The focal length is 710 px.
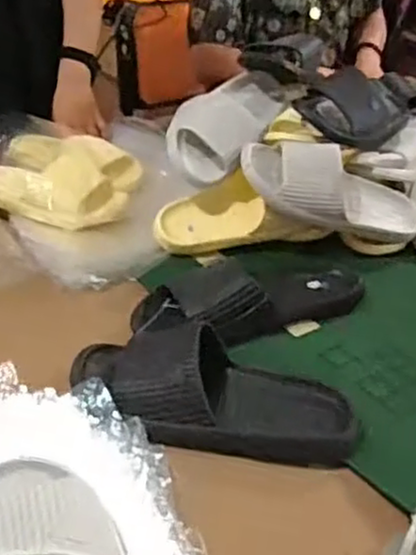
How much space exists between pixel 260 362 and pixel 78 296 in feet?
0.850

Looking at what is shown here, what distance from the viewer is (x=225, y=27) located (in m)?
1.572

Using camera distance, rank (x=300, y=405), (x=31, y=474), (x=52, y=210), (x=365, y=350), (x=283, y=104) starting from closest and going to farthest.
1. (x=31, y=474)
2. (x=300, y=405)
3. (x=365, y=350)
4. (x=52, y=210)
5. (x=283, y=104)

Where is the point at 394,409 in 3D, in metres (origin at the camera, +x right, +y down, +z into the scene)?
(0.195, 0.137, 0.751)

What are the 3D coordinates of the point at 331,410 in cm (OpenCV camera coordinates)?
(11.9, 12.7, 69.2)

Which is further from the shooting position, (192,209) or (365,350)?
(192,209)

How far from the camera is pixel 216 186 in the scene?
1.007 meters

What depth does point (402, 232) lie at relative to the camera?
102.9 centimetres

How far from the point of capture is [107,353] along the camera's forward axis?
0.773m

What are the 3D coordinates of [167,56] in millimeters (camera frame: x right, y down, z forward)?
(-119, -642, 2016)

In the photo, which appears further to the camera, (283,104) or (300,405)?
(283,104)

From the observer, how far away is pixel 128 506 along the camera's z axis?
0.582 metres

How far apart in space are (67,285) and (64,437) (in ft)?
0.992

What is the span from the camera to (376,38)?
180.9 centimetres

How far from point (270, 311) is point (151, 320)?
14.6 cm

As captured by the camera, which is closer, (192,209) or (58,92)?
(192,209)

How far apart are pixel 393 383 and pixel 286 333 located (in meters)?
0.134

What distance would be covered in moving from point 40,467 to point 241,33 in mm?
1235

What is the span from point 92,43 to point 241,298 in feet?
2.278

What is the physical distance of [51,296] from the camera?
890mm

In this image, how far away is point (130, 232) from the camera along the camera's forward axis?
979 mm

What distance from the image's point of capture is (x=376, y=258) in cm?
102.7

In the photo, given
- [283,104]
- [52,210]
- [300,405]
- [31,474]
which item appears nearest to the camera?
[31,474]
